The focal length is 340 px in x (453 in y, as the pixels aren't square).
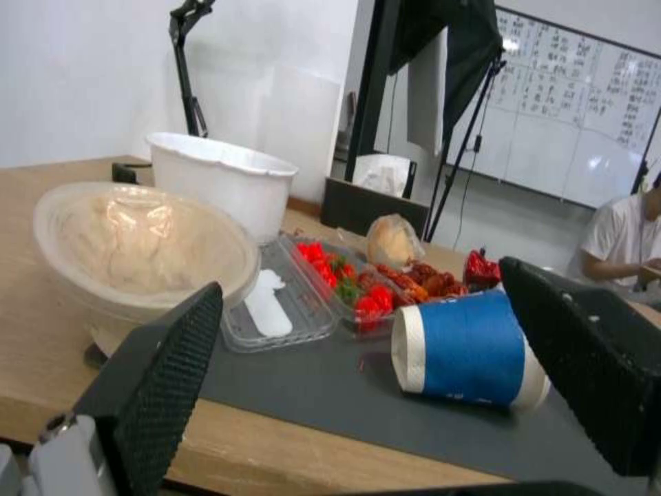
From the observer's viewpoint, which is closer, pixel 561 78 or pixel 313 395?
pixel 313 395

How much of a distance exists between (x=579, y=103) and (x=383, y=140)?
4.725ft

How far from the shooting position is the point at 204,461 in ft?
0.637

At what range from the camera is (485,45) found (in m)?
1.344

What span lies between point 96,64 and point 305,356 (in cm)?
79.2

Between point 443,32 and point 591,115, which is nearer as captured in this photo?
point 443,32

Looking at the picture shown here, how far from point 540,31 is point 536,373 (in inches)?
109.75

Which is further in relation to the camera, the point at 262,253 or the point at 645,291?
the point at 645,291

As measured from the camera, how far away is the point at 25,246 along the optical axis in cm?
33.6

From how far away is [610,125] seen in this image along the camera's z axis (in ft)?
8.168

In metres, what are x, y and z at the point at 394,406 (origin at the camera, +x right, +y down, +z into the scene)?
(0.049, 0.091, 0.268)

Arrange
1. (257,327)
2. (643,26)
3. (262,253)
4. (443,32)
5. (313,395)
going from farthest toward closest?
1. (643,26)
2. (443,32)
3. (262,253)
4. (257,327)
5. (313,395)

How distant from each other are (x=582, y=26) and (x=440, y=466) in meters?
3.068

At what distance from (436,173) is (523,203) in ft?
2.735

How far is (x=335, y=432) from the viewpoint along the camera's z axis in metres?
0.230

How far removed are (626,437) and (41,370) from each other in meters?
0.285

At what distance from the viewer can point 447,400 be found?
0.289 m

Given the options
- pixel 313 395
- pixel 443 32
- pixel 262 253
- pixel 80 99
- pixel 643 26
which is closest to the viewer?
pixel 313 395

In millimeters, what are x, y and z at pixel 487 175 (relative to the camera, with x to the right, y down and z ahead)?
(1187, -448, 2560)

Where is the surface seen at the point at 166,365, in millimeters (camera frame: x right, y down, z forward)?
(-40, 20, 82)

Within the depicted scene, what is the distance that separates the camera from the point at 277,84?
2.438 feet

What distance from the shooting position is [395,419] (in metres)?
0.254

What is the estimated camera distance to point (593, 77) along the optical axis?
7.967 feet
